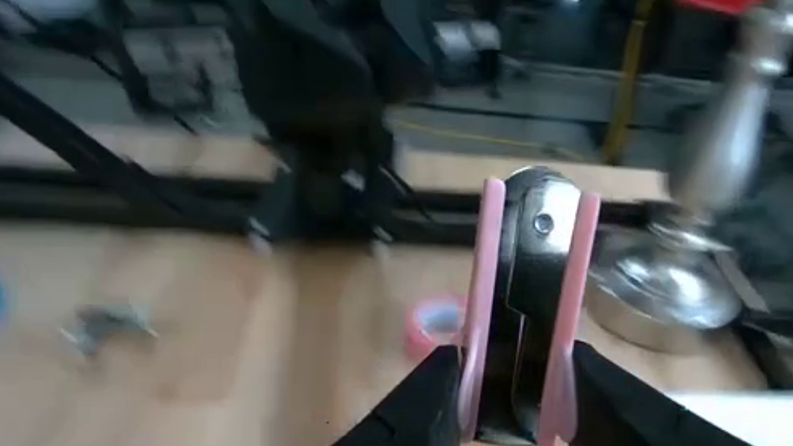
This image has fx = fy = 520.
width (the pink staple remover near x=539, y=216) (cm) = 2
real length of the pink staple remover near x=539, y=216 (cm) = 6
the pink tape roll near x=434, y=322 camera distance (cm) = 42
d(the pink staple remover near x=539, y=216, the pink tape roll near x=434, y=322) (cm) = 32
